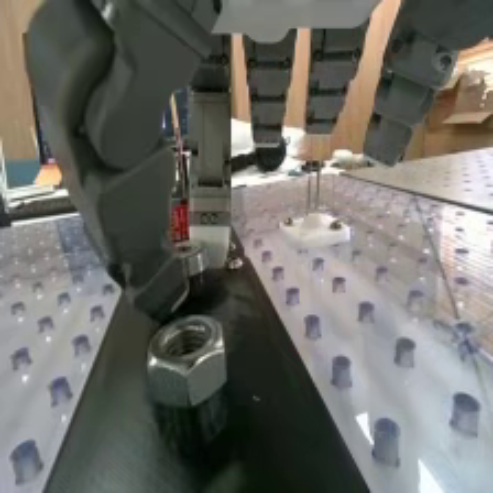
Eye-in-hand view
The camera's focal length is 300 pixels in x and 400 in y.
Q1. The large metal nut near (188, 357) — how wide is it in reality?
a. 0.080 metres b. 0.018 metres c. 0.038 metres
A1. b.

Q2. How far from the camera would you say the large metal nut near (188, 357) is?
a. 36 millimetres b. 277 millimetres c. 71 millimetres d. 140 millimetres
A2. c.

